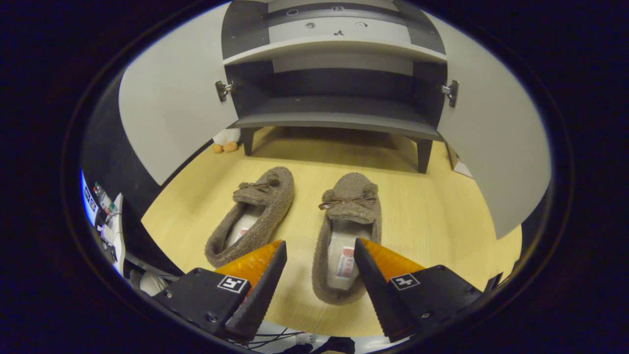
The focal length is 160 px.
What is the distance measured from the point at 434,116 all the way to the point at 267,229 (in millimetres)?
390

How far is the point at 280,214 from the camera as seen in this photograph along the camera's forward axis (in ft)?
0.760

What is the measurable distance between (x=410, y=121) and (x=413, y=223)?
0.233 m

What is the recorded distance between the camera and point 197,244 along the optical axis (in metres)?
0.218

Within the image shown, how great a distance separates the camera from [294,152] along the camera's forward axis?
0.407m

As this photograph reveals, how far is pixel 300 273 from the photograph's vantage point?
0.189m

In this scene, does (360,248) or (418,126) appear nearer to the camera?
(360,248)

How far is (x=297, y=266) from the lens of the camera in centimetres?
19.8

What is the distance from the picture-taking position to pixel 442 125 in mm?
207

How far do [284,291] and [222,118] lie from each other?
0.384 metres

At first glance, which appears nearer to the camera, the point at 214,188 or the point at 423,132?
the point at 423,132

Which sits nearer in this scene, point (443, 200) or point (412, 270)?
point (412, 270)

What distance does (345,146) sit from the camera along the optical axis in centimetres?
41.4

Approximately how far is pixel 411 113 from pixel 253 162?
434mm

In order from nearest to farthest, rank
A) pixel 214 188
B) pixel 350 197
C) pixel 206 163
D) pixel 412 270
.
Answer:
pixel 412 270, pixel 350 197, pixel 214 188, pixel 206 163

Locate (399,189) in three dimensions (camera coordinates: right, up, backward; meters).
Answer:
(0.174, -0.020, -0.290)

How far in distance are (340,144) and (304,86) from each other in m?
0.290

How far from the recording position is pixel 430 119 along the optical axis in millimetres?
254

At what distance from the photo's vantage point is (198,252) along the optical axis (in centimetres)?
20.5

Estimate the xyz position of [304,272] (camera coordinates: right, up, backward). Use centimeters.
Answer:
(-1.5, -15.0, -19.0)

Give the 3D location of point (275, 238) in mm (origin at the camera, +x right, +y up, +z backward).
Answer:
(-64, -107, -233)

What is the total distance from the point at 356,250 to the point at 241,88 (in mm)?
446

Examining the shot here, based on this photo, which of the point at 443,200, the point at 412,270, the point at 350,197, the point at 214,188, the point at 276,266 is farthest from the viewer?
the point at 214,188
